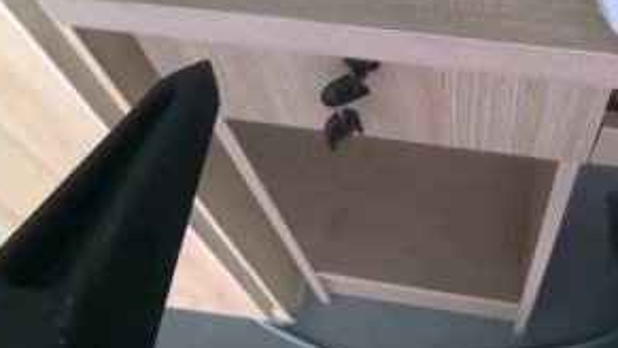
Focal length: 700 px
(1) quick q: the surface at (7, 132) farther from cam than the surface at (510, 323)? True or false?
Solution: false
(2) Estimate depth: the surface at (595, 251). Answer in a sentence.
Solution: In camera coordinates, the surface at (595, 251) has a depth of 86.0 cm.
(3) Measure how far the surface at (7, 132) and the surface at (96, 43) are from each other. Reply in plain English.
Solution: Straight-line distance, the surface at (7, 132) to the surface at (96, 43): 12.1 cm.
